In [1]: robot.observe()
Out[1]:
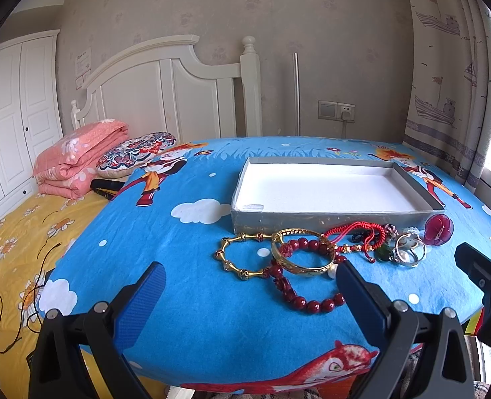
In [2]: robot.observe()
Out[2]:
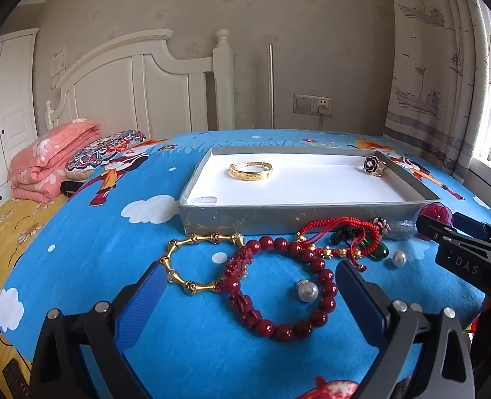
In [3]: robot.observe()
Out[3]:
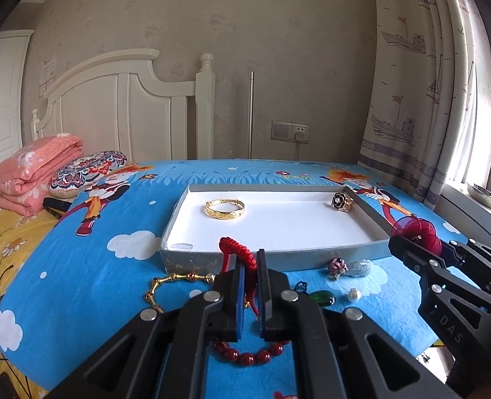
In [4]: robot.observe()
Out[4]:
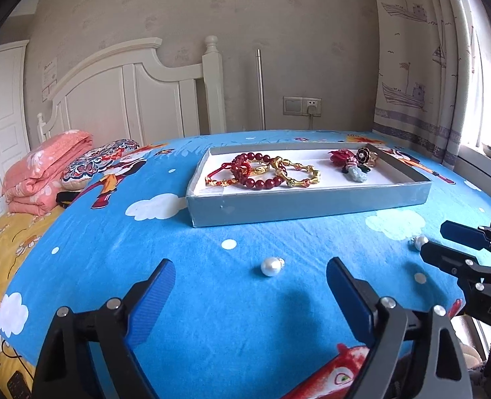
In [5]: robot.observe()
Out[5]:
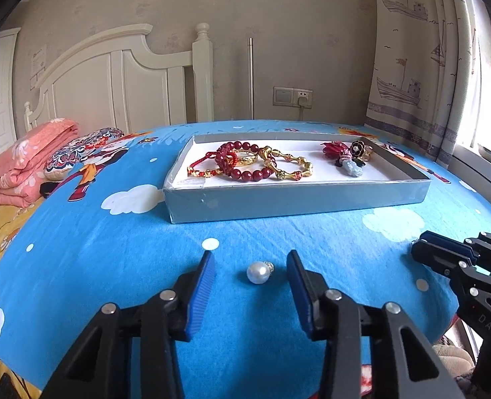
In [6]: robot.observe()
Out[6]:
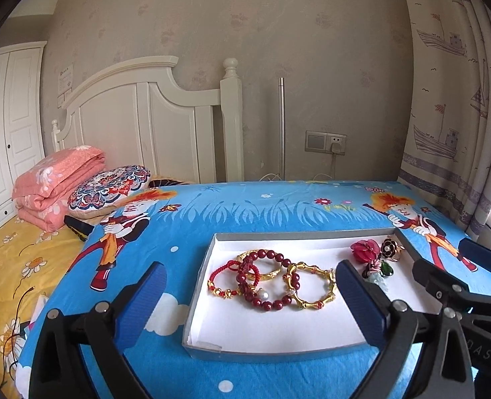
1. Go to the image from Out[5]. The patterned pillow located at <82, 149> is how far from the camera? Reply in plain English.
The z-distance from the camera to the patterned pillow located at <82, 149> is 506 millimeters.
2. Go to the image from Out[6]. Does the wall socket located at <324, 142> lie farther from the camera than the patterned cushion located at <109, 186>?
Yes.
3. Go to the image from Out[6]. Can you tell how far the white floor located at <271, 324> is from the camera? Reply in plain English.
From the look of it, the white floor located at <271, 324> is 179 millimeters from the camera.
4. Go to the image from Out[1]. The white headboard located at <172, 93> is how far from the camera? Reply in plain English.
Relative to the camera, the white headboard located at <172, 93> sits at a depth of 907 millimeters.
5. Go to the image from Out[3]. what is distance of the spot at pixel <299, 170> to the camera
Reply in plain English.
The spot at pixel <299, 170> is at a depth of 538 millimeters.
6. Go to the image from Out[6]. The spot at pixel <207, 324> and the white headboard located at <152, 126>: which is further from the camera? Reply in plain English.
Comparing the white headboard located at <152, 126> and the spot at pixel <207, 324>, the more distant object is the white headboard located at <152, 126>.
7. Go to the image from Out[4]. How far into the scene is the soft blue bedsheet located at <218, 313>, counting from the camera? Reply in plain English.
From the lens, the soft blue bedsheet located at <218, 313> is about 110 millimeters away.
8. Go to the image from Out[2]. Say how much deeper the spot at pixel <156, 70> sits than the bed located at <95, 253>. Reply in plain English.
Along the optical axis, the spot at pixel <156, 70> lies beyond the bed located at <95, 253> by 602 millimeters.
